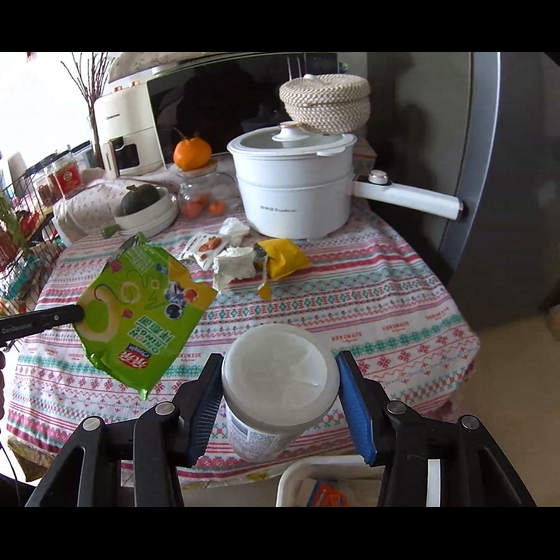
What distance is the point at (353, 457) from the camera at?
About 10.3 inches from the camera.

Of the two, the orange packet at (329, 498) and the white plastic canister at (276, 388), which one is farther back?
The orange packet is deeper.

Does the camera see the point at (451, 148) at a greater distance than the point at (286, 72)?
no

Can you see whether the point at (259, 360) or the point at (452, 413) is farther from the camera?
I'd go with the point at (452, 413).

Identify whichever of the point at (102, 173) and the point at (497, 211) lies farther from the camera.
The point at (102, 173), by depth.

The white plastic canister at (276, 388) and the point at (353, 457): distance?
Around 10.3 inches, point to point.

